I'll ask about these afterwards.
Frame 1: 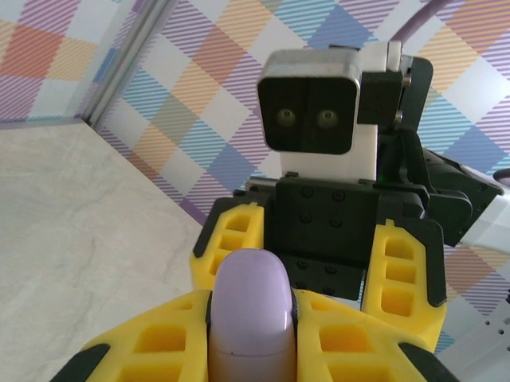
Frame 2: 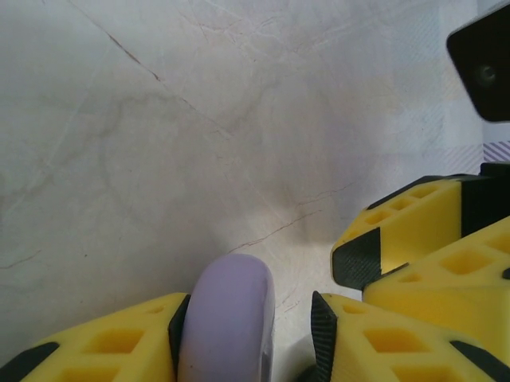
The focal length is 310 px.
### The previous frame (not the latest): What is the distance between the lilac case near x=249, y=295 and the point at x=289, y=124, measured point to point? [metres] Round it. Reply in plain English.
Best guess: 0.09 m.

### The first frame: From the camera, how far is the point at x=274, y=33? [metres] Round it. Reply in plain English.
About 0.63 m.

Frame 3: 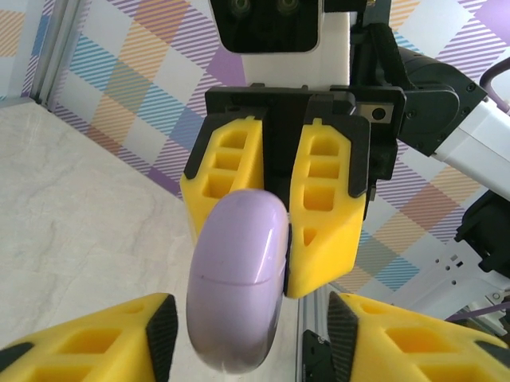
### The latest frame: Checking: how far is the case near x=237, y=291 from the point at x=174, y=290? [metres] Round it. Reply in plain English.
It comes to 0.48 m.

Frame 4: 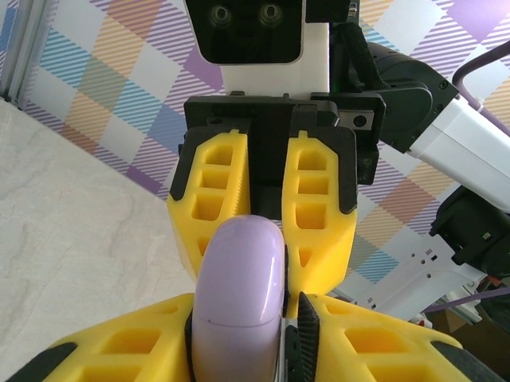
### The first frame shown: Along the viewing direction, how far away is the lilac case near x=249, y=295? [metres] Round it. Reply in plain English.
About 0.07 m from the camera.

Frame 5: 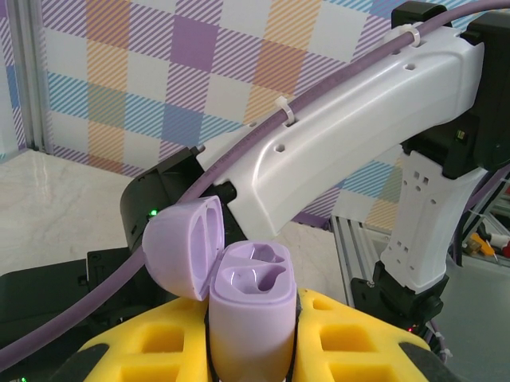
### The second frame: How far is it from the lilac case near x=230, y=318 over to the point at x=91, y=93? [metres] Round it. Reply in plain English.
Somewhere around 0.07 m.

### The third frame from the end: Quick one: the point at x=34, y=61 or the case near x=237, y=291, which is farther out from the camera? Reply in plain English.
The point at x=34, y=61 is further.

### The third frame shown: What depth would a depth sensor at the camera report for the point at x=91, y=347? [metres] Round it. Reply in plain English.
Roughly 0.07 m from the viewpoint.

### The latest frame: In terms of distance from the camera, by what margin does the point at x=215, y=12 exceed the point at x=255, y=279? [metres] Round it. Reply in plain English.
That's about 0.52 m.

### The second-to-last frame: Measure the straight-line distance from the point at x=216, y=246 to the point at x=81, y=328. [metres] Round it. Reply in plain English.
~0.41 m

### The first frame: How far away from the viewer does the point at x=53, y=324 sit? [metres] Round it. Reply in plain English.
Maybe 0.34 m.

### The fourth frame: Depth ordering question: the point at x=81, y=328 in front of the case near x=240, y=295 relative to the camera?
No.

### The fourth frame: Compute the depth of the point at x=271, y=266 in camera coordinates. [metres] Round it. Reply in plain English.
0.07 m, roughly.

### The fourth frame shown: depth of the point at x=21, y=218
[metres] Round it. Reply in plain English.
It's about 0.46 m away.

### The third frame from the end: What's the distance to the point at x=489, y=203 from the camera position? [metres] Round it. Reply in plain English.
0.36 m or so.

